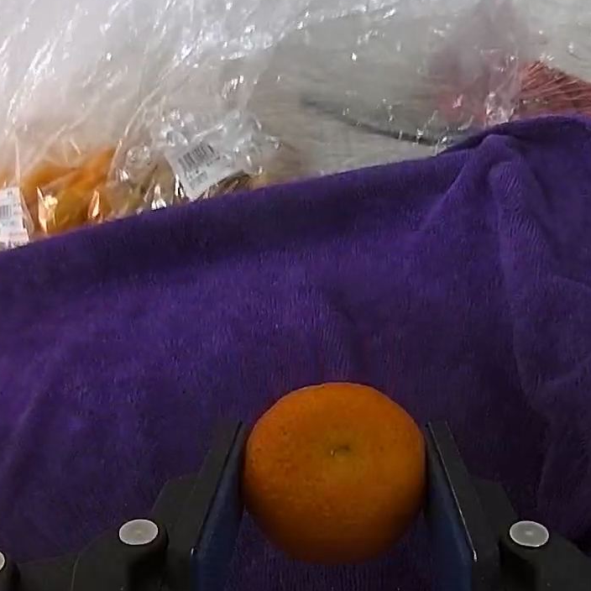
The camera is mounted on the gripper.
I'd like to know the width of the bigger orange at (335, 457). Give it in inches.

Approximately 1.4 in.

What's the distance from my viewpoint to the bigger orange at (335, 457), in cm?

Approximately 9.8 cm.

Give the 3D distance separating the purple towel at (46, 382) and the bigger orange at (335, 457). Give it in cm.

Approximately 16.4 cm.

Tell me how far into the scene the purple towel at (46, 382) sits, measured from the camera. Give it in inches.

Approximately 7.9 in.

